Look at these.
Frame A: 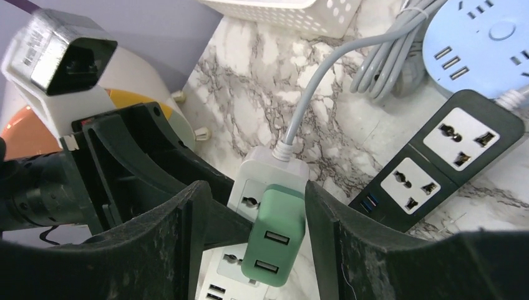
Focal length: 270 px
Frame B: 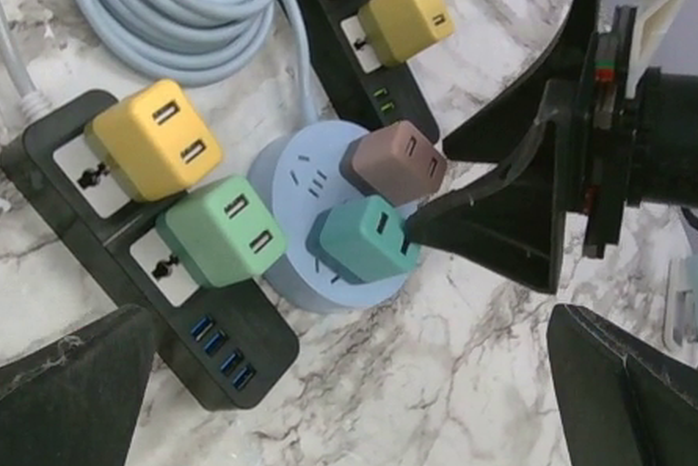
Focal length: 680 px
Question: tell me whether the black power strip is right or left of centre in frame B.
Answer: left

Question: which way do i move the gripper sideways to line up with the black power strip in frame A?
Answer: right

